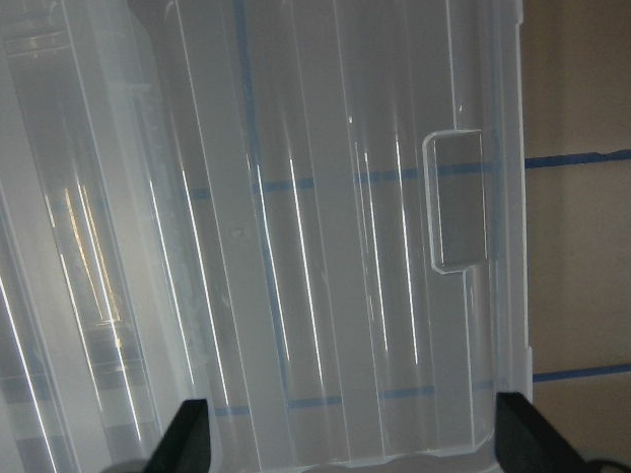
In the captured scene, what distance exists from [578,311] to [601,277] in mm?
42

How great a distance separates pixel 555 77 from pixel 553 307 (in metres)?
0.236

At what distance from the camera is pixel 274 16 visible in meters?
0.427

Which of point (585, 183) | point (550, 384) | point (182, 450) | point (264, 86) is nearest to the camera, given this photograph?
point (182, 450)

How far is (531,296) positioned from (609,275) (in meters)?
0.086

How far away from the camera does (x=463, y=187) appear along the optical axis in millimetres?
448

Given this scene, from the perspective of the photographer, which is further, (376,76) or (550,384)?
(550,384)

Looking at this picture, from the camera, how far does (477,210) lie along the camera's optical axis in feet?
1.491

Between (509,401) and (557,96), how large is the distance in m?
0.409

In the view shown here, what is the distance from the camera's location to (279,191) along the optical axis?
0.464m

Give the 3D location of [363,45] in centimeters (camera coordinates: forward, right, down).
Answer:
(43.8, 4.5, -17.7)

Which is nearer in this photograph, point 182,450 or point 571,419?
point 182,450

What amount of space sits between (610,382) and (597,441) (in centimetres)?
7.7

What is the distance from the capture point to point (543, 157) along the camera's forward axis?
470 mm

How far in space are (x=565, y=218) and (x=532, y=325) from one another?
0.392ft

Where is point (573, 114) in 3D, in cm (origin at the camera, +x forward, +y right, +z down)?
(46.1, 25.3, -12.0)

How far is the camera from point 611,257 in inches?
19.58

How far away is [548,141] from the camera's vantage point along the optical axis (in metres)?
0.466

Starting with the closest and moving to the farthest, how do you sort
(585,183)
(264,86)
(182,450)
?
(182,450) → (264,86) → (585,183)

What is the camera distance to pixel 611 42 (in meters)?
0.447

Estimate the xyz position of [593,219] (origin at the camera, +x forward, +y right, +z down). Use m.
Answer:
(0.487, 0.288, -0.017)

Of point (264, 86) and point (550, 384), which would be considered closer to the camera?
point (264, 86)

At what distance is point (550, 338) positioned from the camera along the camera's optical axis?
51.6 centimetres
